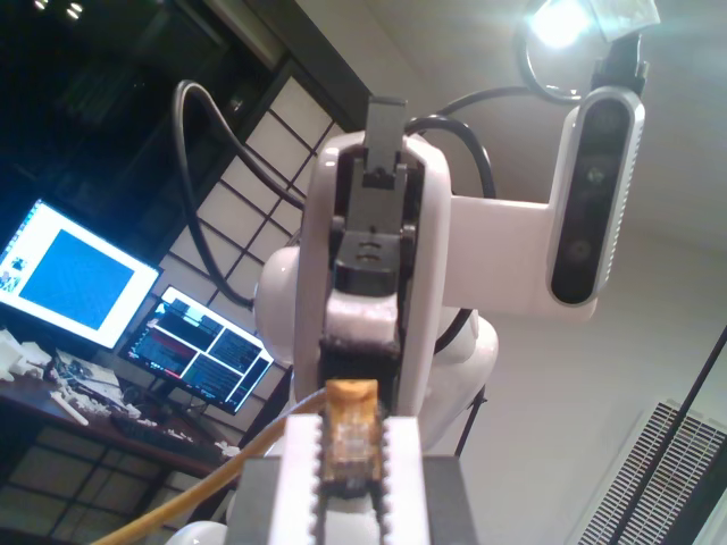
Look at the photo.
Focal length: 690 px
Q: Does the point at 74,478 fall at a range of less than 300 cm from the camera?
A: yes
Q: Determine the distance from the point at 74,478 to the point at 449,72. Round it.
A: 193 cm
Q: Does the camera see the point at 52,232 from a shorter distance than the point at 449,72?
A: yes
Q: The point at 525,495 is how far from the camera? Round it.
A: 278 cm
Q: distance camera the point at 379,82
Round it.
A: 264 cm
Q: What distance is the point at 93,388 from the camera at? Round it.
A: 194 cm
